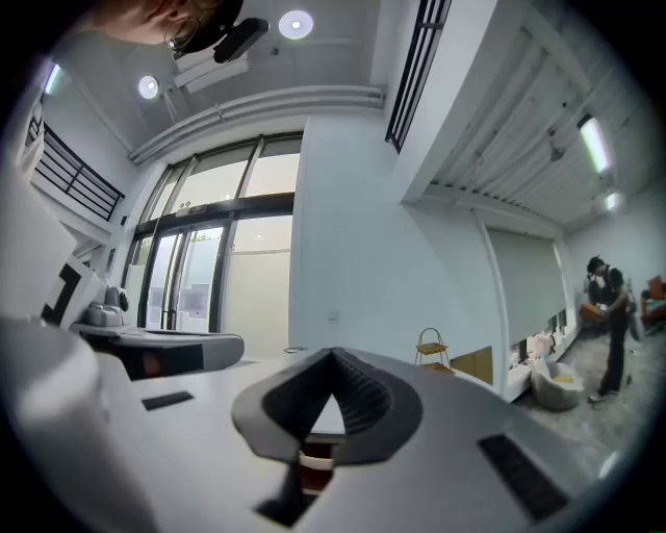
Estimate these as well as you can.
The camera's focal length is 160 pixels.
- How far does the camera sit from point (325, 267)?
- 138 centimetres
- Depth of point (400, 249) from the viewer?
- 144 centimetres
- How far away does point (331, 232) sit from the point where this was shot?
- 147 centimetres
- Is the camera closer to point (271, 195) than to point (296, 124)? Return a boolean.
- True
- Can you estimate how far point (455, 220) is from point (400, 249)?
- 92 centimetres
- If I drew a straight line from point (331, 232) to point (296, 124), how long would it be?
- 261 centimetres
